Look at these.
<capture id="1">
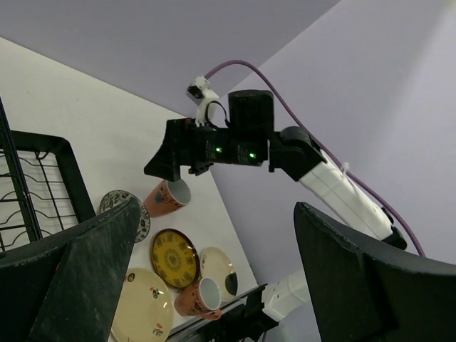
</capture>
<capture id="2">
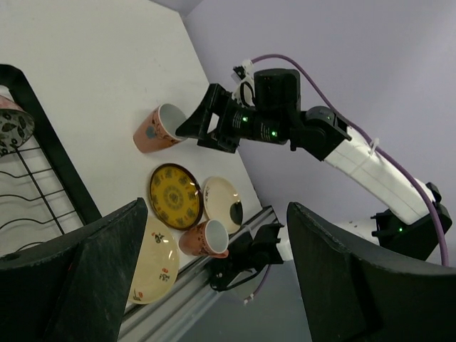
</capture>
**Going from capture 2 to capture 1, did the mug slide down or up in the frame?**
down

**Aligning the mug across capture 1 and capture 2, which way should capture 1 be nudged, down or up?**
up

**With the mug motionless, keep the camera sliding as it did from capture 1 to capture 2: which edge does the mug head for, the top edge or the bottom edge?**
the top edge

